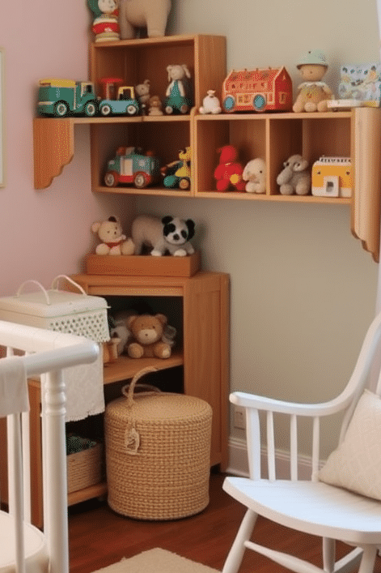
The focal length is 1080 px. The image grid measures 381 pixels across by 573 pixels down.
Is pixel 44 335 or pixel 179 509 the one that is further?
pixel 179 509

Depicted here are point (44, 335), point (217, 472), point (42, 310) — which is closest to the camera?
point (44, 335)

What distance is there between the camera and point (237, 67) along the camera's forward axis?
155 inches

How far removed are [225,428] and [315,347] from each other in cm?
52

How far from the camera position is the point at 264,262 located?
156 inches

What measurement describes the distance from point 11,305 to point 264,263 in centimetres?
96

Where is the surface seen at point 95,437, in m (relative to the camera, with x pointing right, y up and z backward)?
(-0.36, -0.56, -4.06)

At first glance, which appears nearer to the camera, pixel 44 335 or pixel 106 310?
pixel 44 335

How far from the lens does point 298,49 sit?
375 cm

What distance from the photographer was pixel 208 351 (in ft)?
13.2

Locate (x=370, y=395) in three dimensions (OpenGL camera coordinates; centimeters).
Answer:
(51, -31, -312)

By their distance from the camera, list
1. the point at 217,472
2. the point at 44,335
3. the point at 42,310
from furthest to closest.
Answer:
the point at 217,472
the point at 42,310
the point at 44,335

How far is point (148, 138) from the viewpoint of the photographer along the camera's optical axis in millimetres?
4282

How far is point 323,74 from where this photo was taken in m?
3.58

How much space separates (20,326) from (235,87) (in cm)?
165

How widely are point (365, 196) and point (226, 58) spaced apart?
0.90 metres

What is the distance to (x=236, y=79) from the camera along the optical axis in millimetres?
3737

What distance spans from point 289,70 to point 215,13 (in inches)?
15.9

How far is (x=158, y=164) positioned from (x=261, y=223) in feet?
1.58

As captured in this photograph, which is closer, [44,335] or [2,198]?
[44,335]

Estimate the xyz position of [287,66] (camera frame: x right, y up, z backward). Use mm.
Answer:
(339, 770, -3788)

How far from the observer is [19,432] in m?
2.05

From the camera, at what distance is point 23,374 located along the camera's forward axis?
2017 mm
